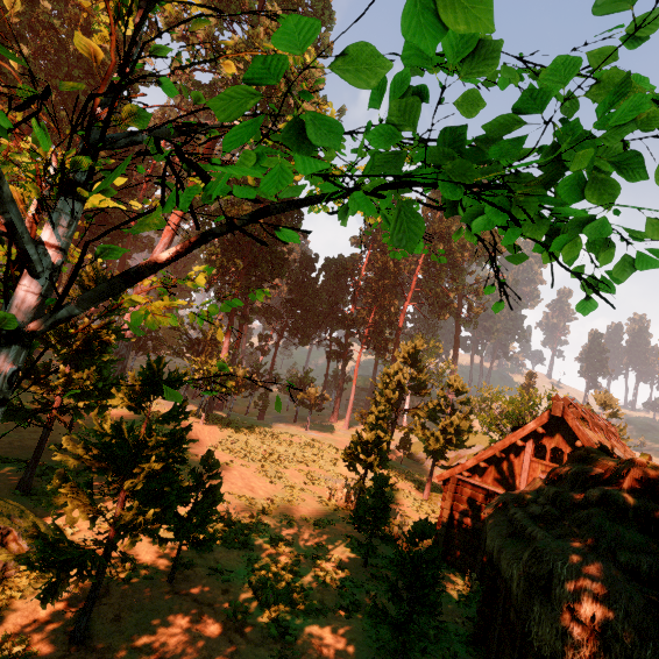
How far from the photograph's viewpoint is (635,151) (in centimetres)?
269

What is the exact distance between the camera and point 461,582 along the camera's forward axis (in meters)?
14.9

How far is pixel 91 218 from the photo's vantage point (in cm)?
469

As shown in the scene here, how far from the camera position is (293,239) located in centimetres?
346

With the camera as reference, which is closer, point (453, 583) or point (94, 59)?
point (94, 59)

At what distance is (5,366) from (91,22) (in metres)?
41.9

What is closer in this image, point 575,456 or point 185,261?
point 575,456

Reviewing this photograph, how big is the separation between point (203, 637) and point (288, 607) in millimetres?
2679

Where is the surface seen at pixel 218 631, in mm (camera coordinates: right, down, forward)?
(-2786, 7639, 9717)

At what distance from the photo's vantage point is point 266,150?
2.26m

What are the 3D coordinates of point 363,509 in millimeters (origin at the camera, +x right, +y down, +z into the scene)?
(1427, 7246, 15119)

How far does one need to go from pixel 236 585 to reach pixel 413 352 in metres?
23.2

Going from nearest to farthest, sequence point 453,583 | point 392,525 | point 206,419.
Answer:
point 453,583, point 392,525, point 206,419

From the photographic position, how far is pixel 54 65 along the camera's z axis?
34365 mm

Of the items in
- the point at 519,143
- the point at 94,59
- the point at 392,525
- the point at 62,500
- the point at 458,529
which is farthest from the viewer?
the point at 392,525

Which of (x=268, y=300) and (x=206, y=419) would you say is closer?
(x=206, y=419)

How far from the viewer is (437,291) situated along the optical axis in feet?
178

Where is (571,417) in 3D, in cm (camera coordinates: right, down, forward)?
(952, 344, 1424)

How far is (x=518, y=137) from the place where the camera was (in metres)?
2.88

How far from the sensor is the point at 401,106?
3177 mm

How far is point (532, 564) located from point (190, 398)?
159 ft

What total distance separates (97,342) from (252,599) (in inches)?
390

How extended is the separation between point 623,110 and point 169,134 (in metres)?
5.52
